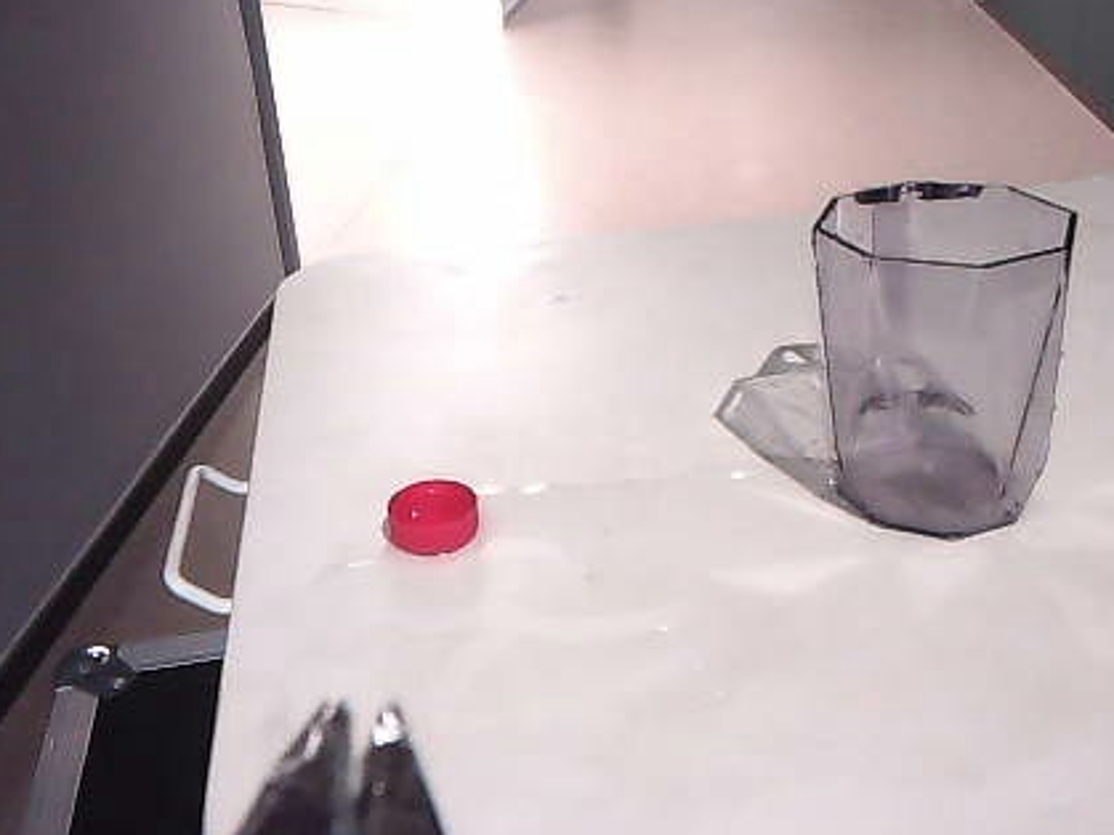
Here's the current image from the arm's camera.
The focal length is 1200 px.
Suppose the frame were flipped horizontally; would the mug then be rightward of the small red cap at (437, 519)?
No
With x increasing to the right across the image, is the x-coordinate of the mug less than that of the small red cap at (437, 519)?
No
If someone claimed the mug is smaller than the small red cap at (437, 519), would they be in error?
Yes
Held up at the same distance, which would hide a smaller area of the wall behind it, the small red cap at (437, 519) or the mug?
The small red cap
